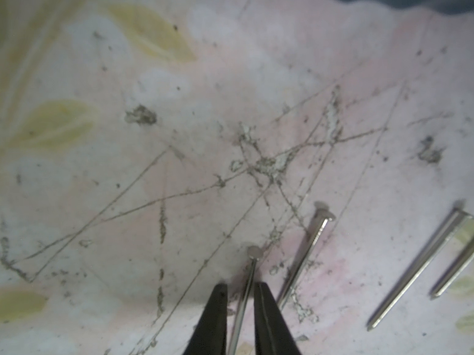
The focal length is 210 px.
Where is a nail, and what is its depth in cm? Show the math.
Pixel: (458, 216)
Edge pixels: (376, 310), (464, 211)
Span in pixels = sqrt((464 - 376)^2 + (310 - 211)^2) = 132 px
Real span: about 6.2 cm
Distance = focal length * real span / span in pixels = 210 * 6.2 / 132 = 9.9 cm
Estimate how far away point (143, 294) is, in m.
0.093
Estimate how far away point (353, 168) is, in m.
0.083
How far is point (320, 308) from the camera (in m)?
0.107
